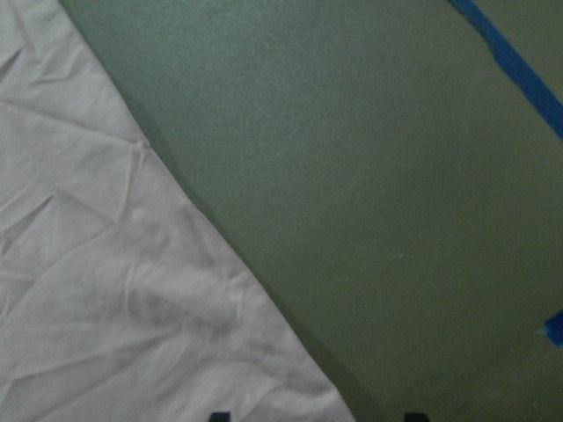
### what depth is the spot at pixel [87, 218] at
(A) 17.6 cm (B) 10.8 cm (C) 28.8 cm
A

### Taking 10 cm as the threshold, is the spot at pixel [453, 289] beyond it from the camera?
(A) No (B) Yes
B

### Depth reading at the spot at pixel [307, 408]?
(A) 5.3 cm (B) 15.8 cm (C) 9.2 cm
B

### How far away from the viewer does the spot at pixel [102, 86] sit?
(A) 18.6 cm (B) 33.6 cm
A

